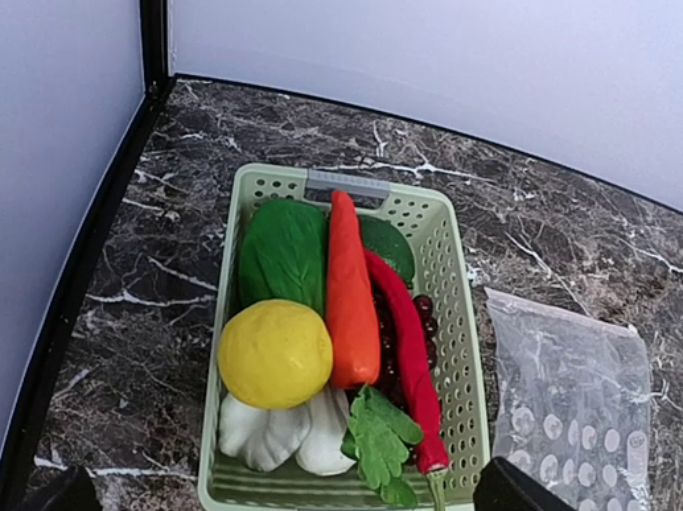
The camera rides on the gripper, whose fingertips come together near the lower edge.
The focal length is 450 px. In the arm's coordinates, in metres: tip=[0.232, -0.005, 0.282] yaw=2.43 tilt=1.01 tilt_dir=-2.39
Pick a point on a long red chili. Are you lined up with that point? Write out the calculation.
Long red chili: at (408, 358)
Where the gripper would land if it went straight down: (235, 509)
Offset right in the image ≈ 0.128 m
Offset up in the image ≈ 0.108 m
Image right, in the arm's axes = (cos(yaw), sin(yaw)) = (cos(2.43), sin(2.43)) = (-0.757, 0.653)
Image up, in the arm's axes = (-sin(yaw), cos(yaw)) = (-0.653, -0.757)
Move = offset right × image right + offset up × image up = 0.128 × (-0.757, 0.653) + 0.108 × (-0.653, -0.757) = (-0.167, 0.002) m
Target = tip + move = (0.232, -0.005) + (-0.167, 0.002) = (0.065, -0.003) m
Length of the move = √((-0.167)² + 0.002²) = 0.167 m
Lined up (within 0.02 m)? 0.167 ≥ 0.02, so no
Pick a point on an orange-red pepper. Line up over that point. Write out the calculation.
Orange-red pepper: at (350, 292)
Where the gripper would land if it went straight down: (235, 509)
Offset right in the image ≈ 0.081 m
Offset up in the image ≈ 0.154 m
Image right, in the arm's axes = (cos(yaw), sin(yaw)) = (cos(2.43), sin(2.43)) = (-0.757, 0.653)
Image up, in the arm's axes = (-sin(yaw), cos(yaw)) = (-0.653, -0.757)
Move = offset right × image right + offset up × image up = 0.081 × (-0.757, 0.653) + 0.154 × (-0.653, -0.757) = (-0.162, -0.064) m
Target = tip + move = (0.232, -0.005) + (-0.162, -0.064) = (0.070, -0.069) m
Length of the move = √((-0.162)² + (-0.064)²) = 0.174 m
Lined up to begin with (within 0.02 m)? 0.174 ≥ 0.02, so no
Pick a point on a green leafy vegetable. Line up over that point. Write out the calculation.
Green leafy vegetable: at (284, 252)
Where the gripper would land if it went straight down: (235, 509)
Offset right in the image ≈ 0.036 m
Offset up in the image ≈ 0.202 m
Image right, in the arm's axes = (cos(yaw), sin(yaw)) = (cos(2.43), sin(2.43)) = (-0.757, 0.653)
Image up, in the arm's axes = (-sin(yaw), cos(yaw)) = (-0.653, -0.757)
Move = offset right × image right + offset up × image up = 0.036 × (-0.757, 0.653) + 0.202 × (-0.653, -0.757) = (-0.159, -0.129) m
Target = tip + move = (0.232, -0.005) + (-0.159, -0.129) = (0.073, -0.134) m
Length of the move = √((-0.159)² + (-0.129)²) = 0.205 m
Lined up to begin with (within 0.02 m)? 0.205 ≥ 0.02, so no
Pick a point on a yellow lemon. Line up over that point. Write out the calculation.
Yellow lemon: at (275, 353)
Where the gripper would land if it went straight down: (235, 509)
Offset right in the image ≈ 0.020 m
Offset up in the image ≈ 0.094 m
Image right, in the arm's axes = (cos(yaw), sin(yaw)) = (cos(2.43), sin(2.43)) = (-0.757, 0.653)
Image up, in the arm's axes = (-sin(yaw), cos(yaw)) = (-0.653, -0.757)
Move = offset right × image right + offset up × image up = 0.020 × (-0.757, 0.653) + 0.094 × (-0.653, -0.757) = (-0.077, -0.058) m
Target = tip + move = (0.232, -0.005) + (-0.077, -0.058) = (0.155, -0.063) m
Length of the move = √((-0.077)² + (-0.058)²) = 0.096 m
Lined up to begin with (within 0.02 m)? 0.096 ≥ 0.02, so no
